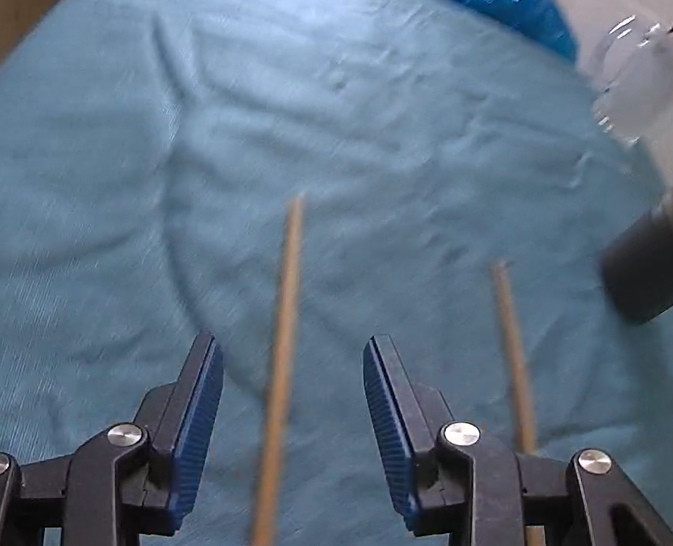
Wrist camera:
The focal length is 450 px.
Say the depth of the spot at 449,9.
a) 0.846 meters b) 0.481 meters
b)
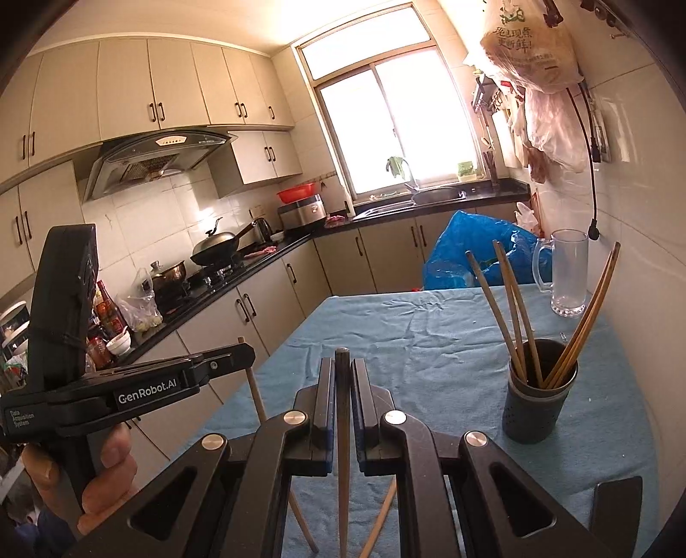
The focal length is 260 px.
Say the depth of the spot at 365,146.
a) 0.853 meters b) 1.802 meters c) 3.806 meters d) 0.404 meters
b)
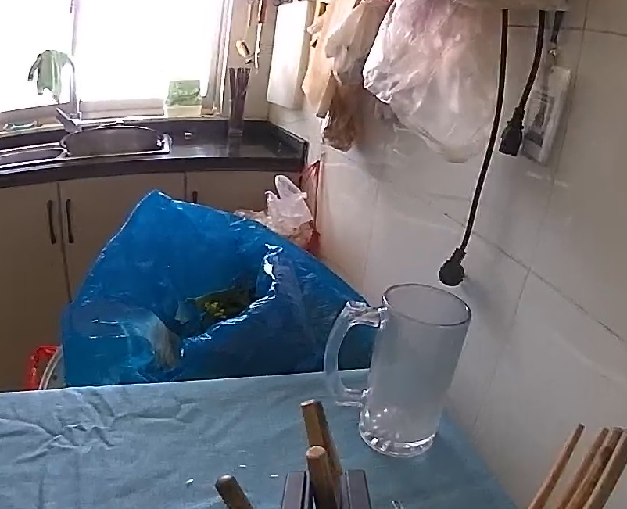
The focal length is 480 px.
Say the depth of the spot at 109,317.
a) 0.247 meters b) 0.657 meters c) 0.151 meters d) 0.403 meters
b)
